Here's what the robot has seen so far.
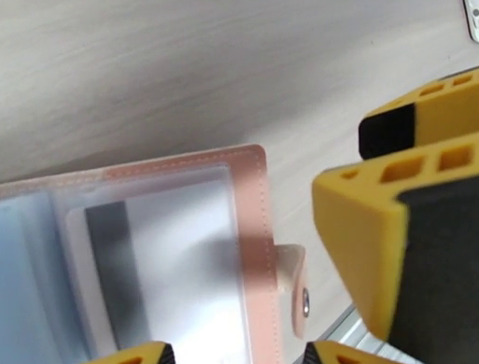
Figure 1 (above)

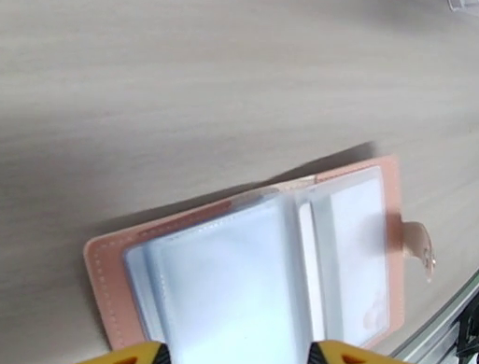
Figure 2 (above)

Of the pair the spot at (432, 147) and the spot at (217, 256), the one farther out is the spot at (432, 147).
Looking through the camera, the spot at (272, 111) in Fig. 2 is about 16.5 centimetres away.
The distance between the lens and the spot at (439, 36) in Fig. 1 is 30.4 centimetres.
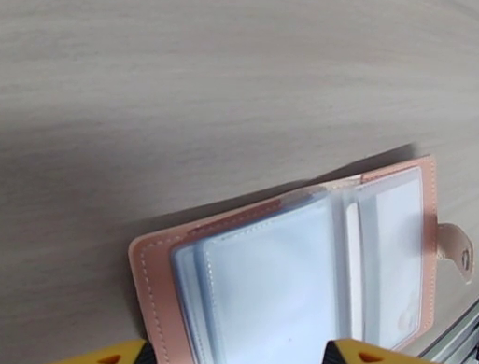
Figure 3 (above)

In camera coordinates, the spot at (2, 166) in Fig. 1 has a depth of 9.7 centimetres.
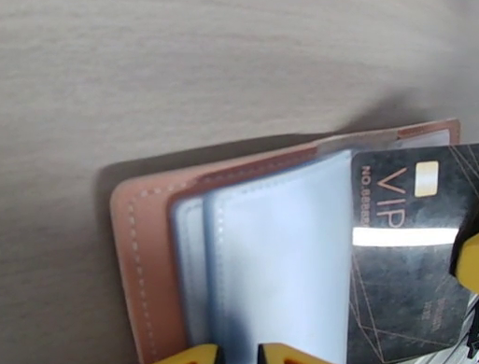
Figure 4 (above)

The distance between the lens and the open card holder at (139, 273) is 7.9 centimetres.
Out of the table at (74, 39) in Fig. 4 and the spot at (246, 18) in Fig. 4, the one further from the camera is the spot at (246, 18) in Fig. 4.
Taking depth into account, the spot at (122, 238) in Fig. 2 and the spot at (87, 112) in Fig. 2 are 4.4 centimetres apart.
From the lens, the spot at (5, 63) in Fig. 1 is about 9.5 centimetres away.
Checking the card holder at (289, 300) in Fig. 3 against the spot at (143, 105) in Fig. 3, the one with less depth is the spot at (143, 105) in Fig. 3.
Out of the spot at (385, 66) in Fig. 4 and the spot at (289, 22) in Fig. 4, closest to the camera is the spot at (289, 22) in Fig. 4.
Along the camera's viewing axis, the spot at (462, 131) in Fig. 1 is 11.0 centimetres out.
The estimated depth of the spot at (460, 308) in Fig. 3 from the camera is 25.6 centimetres.
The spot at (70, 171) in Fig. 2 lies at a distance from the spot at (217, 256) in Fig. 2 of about 5.9 centimetres.
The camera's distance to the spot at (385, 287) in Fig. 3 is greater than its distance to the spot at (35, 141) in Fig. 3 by 8.5 centimetres.
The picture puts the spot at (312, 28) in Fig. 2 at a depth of 17.9 centimetres.
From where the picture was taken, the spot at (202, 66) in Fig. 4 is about 8.8 centimetres away.
